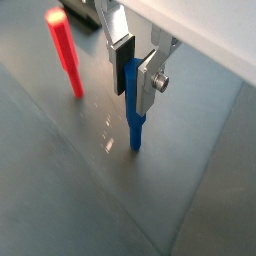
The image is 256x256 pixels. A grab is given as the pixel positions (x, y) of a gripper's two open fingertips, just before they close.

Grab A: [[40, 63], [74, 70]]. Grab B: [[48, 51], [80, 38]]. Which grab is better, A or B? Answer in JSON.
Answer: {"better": "B", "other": "misses"}

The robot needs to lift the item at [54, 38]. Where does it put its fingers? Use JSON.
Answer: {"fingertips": [[48, 54], [81, 40]]}

